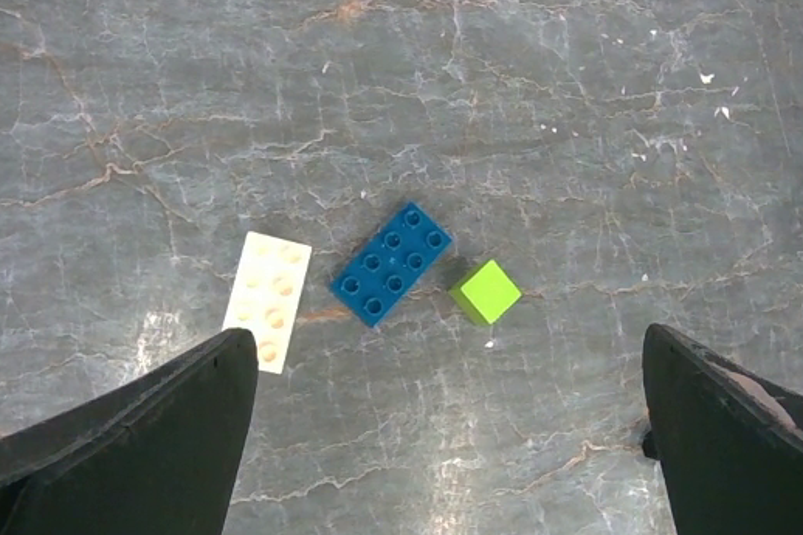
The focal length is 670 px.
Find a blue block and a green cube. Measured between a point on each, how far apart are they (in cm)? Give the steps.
Blue block: at (388, 265), depth ≈ 35.0 cm
Green cube: at (484, 292), depth ≈ 34.7 cm
Offset in the image plane ≈ 5.2 cm
Depth offset = 35.0 - 34.7 = 0.3 cm
Total distance = √(offset in the image plane² + depth offset²) = √(5.2² + 0.3²) = 5.2 cm
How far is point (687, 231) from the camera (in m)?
0.415
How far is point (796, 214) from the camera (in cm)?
44.1
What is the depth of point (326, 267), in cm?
34.9
